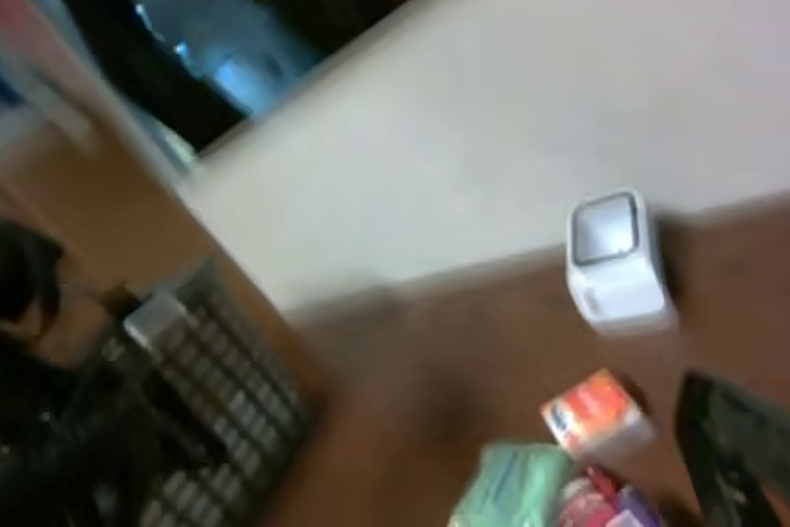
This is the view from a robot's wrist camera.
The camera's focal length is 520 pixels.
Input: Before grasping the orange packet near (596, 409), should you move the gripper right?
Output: yes
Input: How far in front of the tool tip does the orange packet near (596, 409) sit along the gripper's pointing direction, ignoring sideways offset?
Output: 26.3 centimetres
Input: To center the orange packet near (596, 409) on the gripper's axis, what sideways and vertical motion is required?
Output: right by 16.0 centimetres; down by 23.9 centimetres
